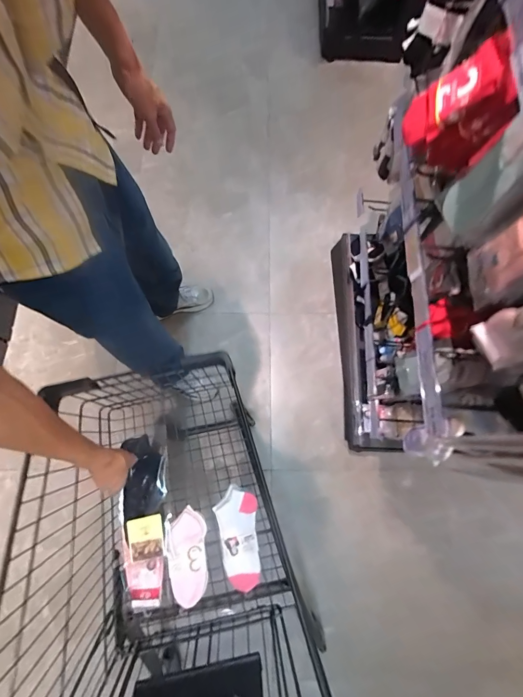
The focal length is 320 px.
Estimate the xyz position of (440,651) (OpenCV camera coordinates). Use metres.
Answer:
(0.577, 0.977, 1.019)

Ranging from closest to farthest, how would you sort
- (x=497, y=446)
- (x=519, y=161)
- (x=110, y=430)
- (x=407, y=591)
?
(x=497, y=446) → (x=519, y=161) → (x=110, y=430) → (x=407, y=591)

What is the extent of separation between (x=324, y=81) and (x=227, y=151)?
604 mm

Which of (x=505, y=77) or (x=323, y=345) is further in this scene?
(x=323, y=345)

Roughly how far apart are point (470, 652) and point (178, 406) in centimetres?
118.1

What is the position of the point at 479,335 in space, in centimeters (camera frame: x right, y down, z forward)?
(35.5, -2.1, 51.5)

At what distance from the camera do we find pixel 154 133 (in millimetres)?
572

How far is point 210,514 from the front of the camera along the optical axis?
0.715 meters

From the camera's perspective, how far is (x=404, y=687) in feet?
3.370

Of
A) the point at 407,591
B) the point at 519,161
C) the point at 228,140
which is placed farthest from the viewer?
the point at 228,140

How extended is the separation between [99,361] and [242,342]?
54.8 cm

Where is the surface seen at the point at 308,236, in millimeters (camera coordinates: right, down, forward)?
(209, -500, 1407)

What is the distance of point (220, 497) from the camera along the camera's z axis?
2.372 ft

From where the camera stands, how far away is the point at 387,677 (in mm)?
1058

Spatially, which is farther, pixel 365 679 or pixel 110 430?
pixel 365 679

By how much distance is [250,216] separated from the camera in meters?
1.477

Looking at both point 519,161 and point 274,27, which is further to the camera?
point 274,27

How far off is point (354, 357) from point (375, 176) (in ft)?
2.742

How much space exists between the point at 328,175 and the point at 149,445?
1.397m

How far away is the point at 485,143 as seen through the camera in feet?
1.638

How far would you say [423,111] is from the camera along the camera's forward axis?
0.531 meters

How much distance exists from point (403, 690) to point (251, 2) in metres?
3.068

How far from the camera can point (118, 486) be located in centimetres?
55.3
